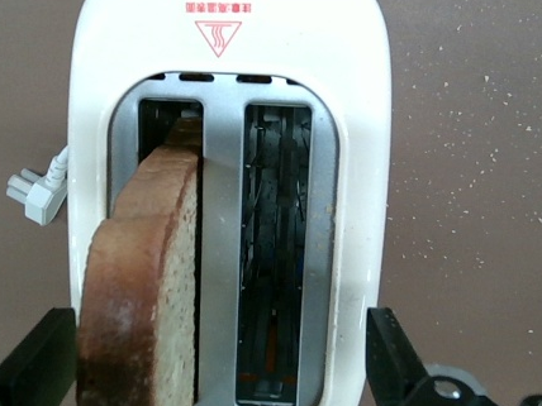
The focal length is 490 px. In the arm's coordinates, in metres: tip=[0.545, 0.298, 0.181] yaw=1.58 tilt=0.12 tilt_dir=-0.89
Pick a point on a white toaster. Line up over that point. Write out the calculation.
White toaster: at (231, 14)
Spot straight below the gripper: (235, 274)
Error right in the image ≈ 0.002 m
Error up in the image ≈ 0.101 m
Image right, in the arm's axes = (cos(yaw), sin(yaw)) = (cos(1.58), sin(1.58)) = (-0.009, 1.000)
Image up, in the arm's axes = (-sin(yaw), cos(yaw)) = (-1.000, -0.009)
Move = error right × image right + error up × image up = 0.002 × (-0.009, 1.000) + 0.101 × (-1.000, -0.009) = (-0.101, 0.001) m
Target = tip + move = (0.545, 0.298) + (-0.101, 0.001) = (0.444, 0.299) m
Length of the move = √((-0.101)² + 0.001²) = 0.101 m
Lined up to begin with (within 0.02 m)? 0.101 ≥ 0.02, so no
